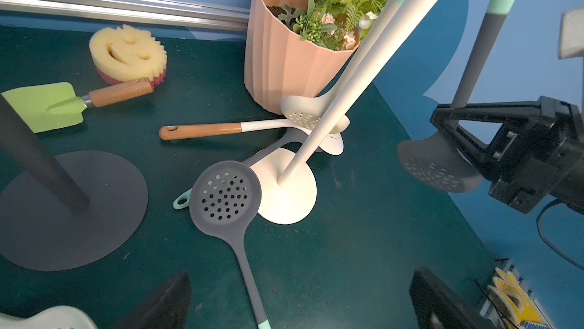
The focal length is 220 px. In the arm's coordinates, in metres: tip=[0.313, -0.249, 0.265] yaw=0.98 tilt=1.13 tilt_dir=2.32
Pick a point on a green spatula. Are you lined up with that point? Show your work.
Green spatula: at (45, 106)
Where the gripper would land if lowered straight down: (215, 300)
Error right in the image ~ -0.261 m
Error up in the image ~ 0.198 m
Image right, in the arm's axes = (cos(yaw), sin(yaw)) = (cos(0.98), sin(0.98)) = (0.557, 0.830)
Image up, in the arm's axes = (-sin(yaw), cos(yaw)) = (-0.830, 0.557)
Move = error right * image right + error up * image up = -0.261 * (0.557, 0.830) + 0.198 * (-0.830, 0.557) = (-0.310, -0.106) m
Target = tip + move = (0.313, -0.249) + (-0.310, -0.106) = (0.003, -0.355) m
Distance to move = sqrt((-0.310)**2 + (-0.106)**2) = 0.328 m
Lined up (within 0.02 m)? 0.328 >= 0.02, so no
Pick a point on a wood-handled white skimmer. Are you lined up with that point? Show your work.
Wood-handled white skimmer: at (228, 129)
Where the gripper would land if lowered straight down: (215, 300)
Error right in the image ~ -0.032 m, after correcting for the viewing angle (in raw pixels, the point is right of the landing spot)
Error up in the image ~ 0.218 m
Image right, in the arm's axes = (cos(yaw), sin(yaw)) = (cos(0.98), sin(0.98)) = (0.557, 0.830)
Image up, in the arm's axes = (-sin(yaw), cos(yaw)) = (-0.830, 0.557)
Move = error right * image right + error up * image up = -0.032 * (0.557, 0.830) + 0.218 * (-0.830, 0.557) = (-0.199, 0.095) m
Target = tip + move = (0.313, -0.249) + (-0.199, 0.095) = (0.114, -0.154) m
Distance to move = sqrt((-0.199)**2 + 0.095**2) = 0.221 m
Lined up (within 0.02 m)? 0.221 >= 0.02, so no
